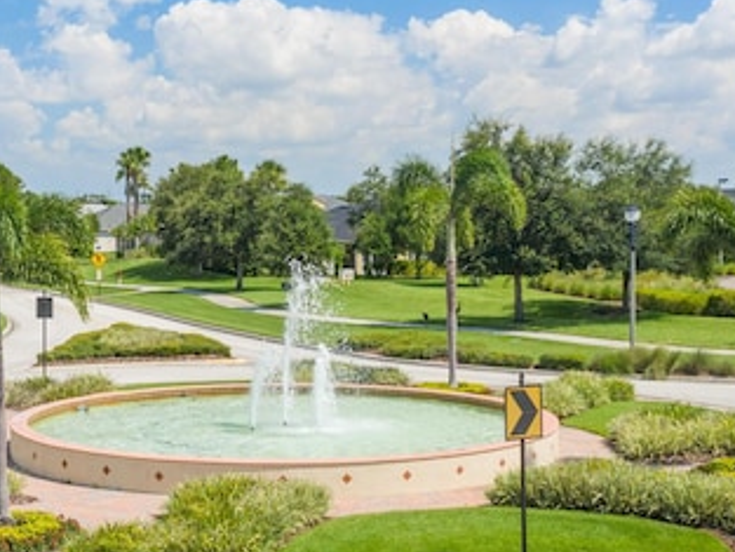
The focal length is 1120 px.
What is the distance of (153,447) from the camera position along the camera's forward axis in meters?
23.6

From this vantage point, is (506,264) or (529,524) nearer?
(529,524)

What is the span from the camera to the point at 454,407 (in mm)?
29029

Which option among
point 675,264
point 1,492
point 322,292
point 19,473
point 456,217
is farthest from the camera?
point 322,292

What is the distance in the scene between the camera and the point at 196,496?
1775 cm

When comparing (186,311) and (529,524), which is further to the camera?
(186,311)

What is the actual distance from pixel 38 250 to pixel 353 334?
31783mm

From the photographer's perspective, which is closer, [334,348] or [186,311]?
[334,348]

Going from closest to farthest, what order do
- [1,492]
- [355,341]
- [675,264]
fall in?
[1,492] < [355,341] < [675,264]

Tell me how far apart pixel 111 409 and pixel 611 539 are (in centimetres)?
1576

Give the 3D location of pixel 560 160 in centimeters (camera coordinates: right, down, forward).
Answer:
(937, -559, 5637)

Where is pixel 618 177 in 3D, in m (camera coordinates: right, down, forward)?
(12.61, -4.93, 58.29)

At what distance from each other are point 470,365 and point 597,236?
16035 mm

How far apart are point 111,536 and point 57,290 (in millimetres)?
4629

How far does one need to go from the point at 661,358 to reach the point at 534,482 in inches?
803

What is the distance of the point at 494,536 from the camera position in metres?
16.9

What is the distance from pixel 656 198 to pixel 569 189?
1276 cm

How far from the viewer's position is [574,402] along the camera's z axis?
1180 inches

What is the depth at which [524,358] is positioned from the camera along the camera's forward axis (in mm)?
40477

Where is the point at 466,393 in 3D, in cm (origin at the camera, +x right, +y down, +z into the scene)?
(256, 307, 2942)

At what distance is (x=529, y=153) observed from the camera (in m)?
56.2

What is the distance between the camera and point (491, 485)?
2098cm

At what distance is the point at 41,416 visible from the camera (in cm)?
2703
